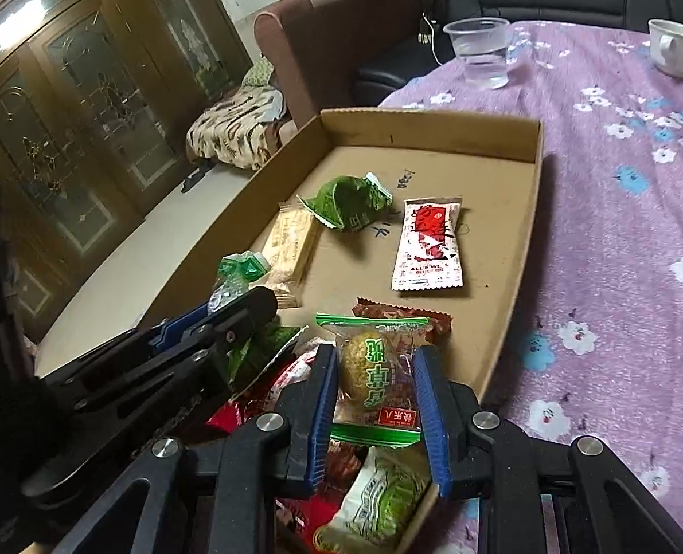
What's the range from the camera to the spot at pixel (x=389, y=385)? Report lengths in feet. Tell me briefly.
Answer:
About 0.4 feet from the camera.
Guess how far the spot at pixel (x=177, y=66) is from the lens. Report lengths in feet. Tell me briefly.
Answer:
Looks like 7.8 feet.
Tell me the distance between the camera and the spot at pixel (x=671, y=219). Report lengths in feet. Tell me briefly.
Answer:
Depth: 0.5 feet.
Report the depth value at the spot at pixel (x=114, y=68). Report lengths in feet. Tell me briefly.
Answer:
I'd estimate 6.5 feet.
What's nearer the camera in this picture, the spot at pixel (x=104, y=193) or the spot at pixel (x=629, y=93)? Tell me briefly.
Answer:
Should be the spot at pixel (x=629, y=93).
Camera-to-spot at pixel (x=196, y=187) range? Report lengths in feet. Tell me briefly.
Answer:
That's 8.2 feet.
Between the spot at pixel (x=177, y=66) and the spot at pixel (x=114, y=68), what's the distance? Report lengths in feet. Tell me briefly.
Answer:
Roughly 1.9 feet.
